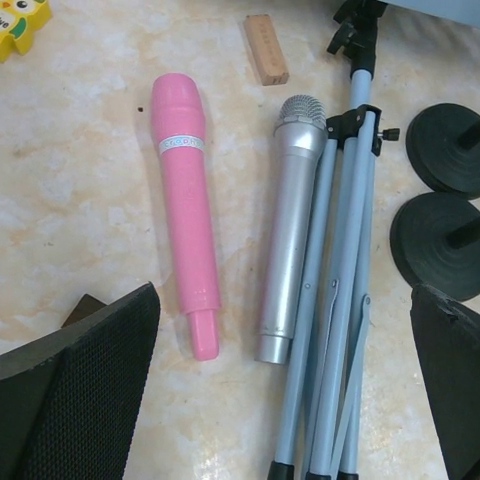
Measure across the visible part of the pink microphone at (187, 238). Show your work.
True span ≈ 23.1 cm
Endpoints: (174, 73), (198, 359)
Span in the image = √((198 − 174)² + (359 − 73)²) = 287 px
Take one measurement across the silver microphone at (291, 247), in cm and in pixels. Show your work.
True span ≈ 22.7 cm
Endpoints: (283, 363), (303, 95)
Span in the image = √((303 − 283)² + (363 − 95)²) = 269 px
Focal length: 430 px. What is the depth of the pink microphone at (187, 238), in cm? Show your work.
Distance = focal length × true span / span in the image = 430 × 23.1 / 287 = 34.6 cm
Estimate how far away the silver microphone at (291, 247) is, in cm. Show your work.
Distance = focal length × true span / span in the image = 430 × 22.7 / 269 = 36.3 cm
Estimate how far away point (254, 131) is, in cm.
40.9
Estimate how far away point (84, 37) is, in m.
0.397
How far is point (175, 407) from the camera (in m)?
0.319
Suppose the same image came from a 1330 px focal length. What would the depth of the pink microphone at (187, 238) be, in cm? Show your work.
Distance = focal length × true span / span in the image = 1330 × 23.1 / 287 = 107.0 cm
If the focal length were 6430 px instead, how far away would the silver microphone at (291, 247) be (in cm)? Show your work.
Distance = focal length × true span / span in the image = 6430 × 22.7 / 269 = 542.6 cm
